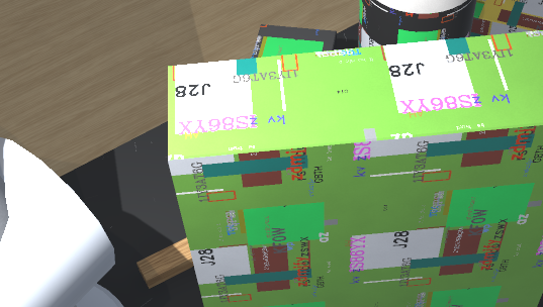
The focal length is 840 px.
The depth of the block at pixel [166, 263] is 0.654 m.
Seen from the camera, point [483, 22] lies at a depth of 0.766 m.
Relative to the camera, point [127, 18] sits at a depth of 2.004 m.
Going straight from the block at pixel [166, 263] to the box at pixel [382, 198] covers 0.281 m.
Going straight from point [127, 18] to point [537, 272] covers 1.643 m.
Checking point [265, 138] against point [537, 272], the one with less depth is point [265, 138].
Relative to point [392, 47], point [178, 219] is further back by 0.280 m.
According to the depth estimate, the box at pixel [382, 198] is 0.417 m from the camera.
